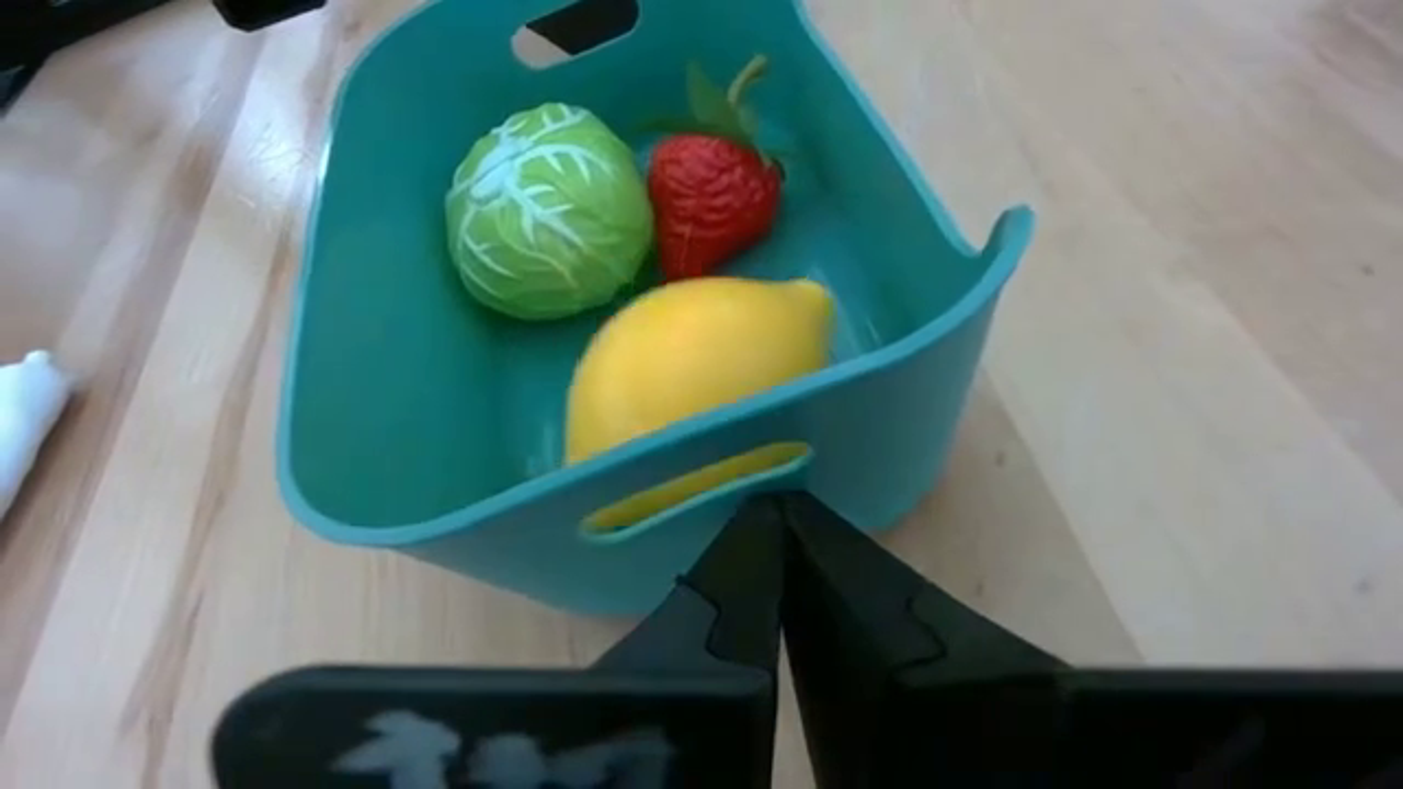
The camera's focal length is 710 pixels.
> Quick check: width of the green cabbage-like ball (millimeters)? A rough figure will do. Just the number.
45
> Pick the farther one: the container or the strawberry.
strawberry
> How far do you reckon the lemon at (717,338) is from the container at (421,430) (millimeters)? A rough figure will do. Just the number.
60
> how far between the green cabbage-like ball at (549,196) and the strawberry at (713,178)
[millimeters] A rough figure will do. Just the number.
36
